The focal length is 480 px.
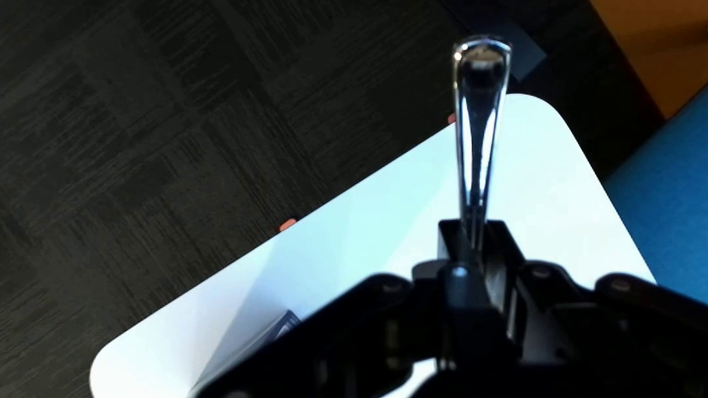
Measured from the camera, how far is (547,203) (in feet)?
1.074

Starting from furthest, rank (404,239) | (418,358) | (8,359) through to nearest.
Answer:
1. (8,359)
2. (404,239)
3. (418,358)

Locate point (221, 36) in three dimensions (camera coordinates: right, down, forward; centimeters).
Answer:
(-26.2, -32.2, 96.9)

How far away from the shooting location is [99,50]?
1.010 meters

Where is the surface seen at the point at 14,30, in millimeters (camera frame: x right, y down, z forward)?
(-697, -347, 1034)

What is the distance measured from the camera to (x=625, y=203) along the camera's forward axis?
52.3 cm

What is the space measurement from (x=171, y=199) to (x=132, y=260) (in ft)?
0.538

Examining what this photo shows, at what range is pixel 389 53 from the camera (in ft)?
3.029

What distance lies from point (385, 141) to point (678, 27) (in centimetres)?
57.7

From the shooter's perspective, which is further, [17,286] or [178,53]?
[17,286]

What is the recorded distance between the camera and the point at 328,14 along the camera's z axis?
3.059 ft

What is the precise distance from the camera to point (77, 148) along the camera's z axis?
1044 mm

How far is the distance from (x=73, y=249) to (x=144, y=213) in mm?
186

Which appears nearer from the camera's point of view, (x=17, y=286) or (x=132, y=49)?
(x=132, y=49)

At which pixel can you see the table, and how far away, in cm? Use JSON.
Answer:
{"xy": [548, 160], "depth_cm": 32.4}

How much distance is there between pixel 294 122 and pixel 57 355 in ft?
2.508

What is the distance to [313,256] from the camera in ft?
1.167

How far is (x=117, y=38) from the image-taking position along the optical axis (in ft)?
3.285
